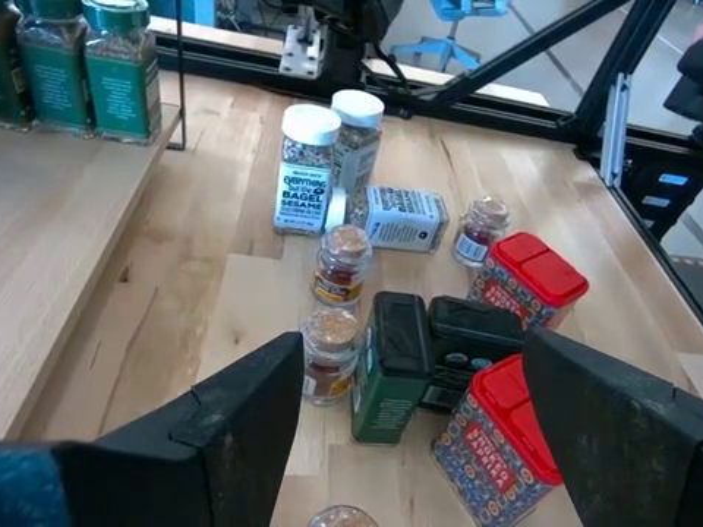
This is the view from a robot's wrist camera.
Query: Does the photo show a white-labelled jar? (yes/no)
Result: yes
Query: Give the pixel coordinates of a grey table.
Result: no grey table visible
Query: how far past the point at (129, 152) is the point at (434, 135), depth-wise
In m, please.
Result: 0.234
